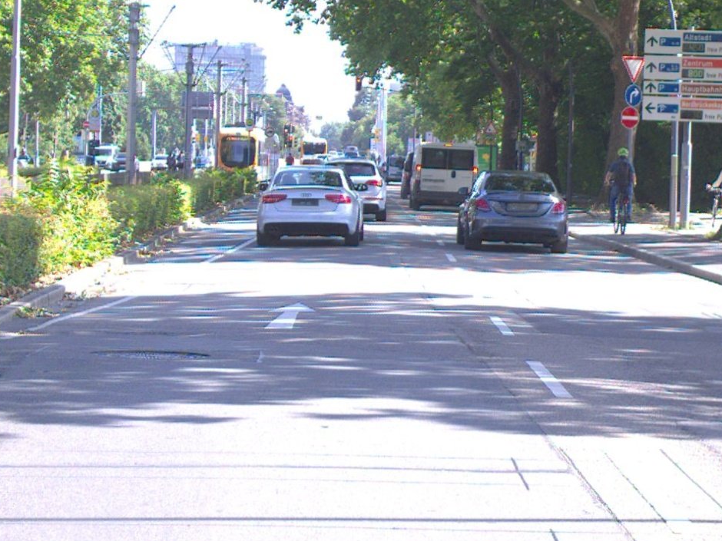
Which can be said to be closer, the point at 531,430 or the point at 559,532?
the point at 559,532

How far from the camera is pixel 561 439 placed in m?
13.9

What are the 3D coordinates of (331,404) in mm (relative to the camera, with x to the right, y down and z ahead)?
(-169, 762, 15149)

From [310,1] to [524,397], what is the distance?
62724mm

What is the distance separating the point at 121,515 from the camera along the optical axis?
10701 mm

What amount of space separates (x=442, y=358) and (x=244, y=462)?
6.49 metres

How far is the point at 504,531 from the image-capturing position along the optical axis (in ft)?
34.7

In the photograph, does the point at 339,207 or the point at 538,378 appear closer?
the point at 538,378

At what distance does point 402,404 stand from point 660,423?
1.53m

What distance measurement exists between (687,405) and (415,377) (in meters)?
1.92

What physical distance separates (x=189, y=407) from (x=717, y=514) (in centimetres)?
451

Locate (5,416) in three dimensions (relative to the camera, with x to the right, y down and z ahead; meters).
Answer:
(-1.91, 0.78, 14.21)

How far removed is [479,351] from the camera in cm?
1940

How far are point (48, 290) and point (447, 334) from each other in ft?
21.0

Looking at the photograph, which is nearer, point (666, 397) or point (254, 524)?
point (254, 524)

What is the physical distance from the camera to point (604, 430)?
14.3 metres

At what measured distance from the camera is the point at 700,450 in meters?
13.6

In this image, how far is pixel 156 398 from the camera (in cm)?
1537

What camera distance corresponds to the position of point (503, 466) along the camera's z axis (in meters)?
12.6

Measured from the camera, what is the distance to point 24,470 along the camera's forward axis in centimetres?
1211

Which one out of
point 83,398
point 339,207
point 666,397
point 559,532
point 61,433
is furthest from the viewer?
point 339,207

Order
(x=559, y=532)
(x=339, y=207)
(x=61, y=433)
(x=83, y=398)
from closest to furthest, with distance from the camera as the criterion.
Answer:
(x=559, y=532), (x=61, y=433), (x=83, y=398), (x=339, y=207)

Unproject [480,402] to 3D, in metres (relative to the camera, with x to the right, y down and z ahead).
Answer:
(0.71, 0.78, 15.72)
